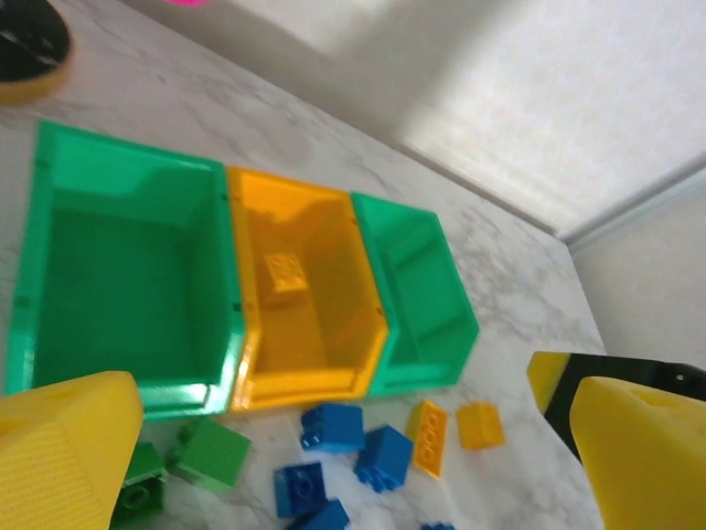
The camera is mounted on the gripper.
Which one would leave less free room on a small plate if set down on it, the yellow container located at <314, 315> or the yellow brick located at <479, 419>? the yellow container
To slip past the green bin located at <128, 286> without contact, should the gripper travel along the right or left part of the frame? right
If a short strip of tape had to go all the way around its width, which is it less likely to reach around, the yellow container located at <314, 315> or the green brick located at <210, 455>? the yellow container
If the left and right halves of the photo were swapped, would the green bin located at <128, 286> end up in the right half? yes
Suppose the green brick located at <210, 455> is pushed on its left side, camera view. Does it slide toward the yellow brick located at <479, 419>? yes
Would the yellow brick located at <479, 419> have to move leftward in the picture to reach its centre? yes
